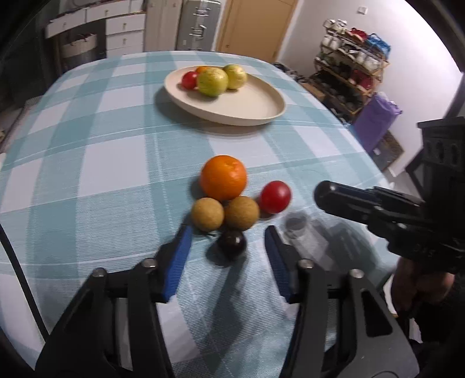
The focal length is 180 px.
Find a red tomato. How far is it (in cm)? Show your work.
Location: (275, 196)
Opposite edges: (267, 213), (282, 181)
Span in the image = √((282 − 267)² + (213 − 181)²) = 35 px
True span ≈ 3.2 cm
Distance = focal length × true span ÷ span in the image = 180 × 3.2 ÷ 35 = 16.5 cm
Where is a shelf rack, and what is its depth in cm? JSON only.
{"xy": [353, 66], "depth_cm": 103.6}
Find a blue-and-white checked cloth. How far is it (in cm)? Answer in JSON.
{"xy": [102, 162], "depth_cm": 15.4}
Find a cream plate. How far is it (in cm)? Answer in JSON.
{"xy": [262, 110], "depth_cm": 27.6}
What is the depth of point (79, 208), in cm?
12.0
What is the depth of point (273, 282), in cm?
12.7
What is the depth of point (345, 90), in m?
1.261
